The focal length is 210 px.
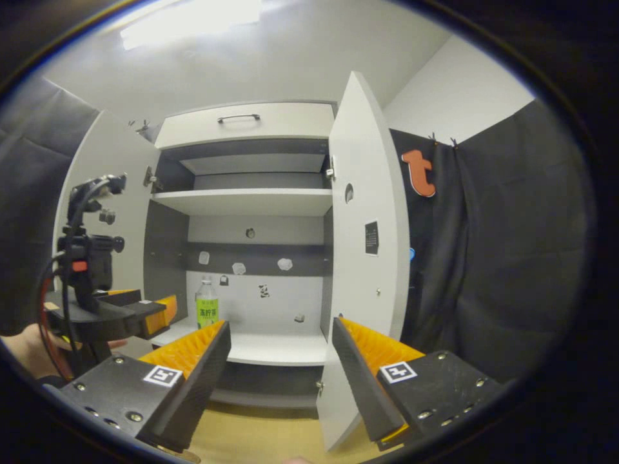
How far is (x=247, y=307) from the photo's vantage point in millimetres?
652

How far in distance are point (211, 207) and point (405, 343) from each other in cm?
107.6

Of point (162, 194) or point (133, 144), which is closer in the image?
point (133, 144)

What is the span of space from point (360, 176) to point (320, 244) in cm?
45.2

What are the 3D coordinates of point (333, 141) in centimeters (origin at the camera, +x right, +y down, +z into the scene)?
(6.0, -22.7, 41.7)

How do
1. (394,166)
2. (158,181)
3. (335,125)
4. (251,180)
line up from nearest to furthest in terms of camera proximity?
(394,166)
(335,125)
(158,181)
(251,180)

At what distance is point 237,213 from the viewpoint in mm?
652

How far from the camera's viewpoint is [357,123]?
25.8 centimetres

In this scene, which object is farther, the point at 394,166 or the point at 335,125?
the point at 335,125

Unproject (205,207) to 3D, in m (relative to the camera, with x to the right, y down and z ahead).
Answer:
(-0.304, -0.086, 0.549)

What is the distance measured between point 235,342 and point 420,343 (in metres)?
0.904

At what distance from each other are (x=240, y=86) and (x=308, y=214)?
184.5cm

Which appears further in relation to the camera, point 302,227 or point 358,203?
point 302,227

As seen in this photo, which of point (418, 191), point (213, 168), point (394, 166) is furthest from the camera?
point (418, 191)

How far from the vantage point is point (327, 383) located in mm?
340

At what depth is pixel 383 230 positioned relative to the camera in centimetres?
20.8

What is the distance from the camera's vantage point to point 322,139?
0.477 m

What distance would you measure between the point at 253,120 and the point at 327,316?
0.648 m

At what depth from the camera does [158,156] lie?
1.388 ft

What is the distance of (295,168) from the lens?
27.21 inches

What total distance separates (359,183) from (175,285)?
633 millimetres

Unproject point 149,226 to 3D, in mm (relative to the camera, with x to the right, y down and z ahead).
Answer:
(-411, -19, 419)

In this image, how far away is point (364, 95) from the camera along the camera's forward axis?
0.695 ft
